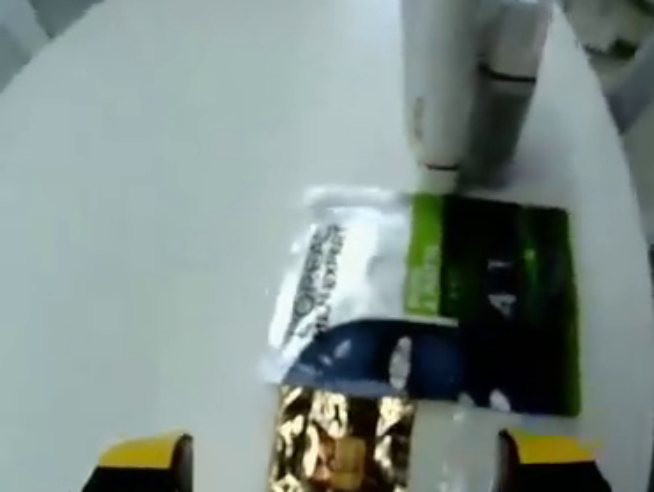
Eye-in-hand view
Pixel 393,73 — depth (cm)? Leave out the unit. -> 28.8
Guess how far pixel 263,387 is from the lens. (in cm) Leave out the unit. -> 17.1
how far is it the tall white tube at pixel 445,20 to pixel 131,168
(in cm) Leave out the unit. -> 26.3
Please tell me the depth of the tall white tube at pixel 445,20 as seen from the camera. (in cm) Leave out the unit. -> 11.5
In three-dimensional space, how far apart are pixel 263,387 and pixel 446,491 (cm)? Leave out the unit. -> 10.0
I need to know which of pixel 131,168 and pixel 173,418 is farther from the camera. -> pixel 131,168
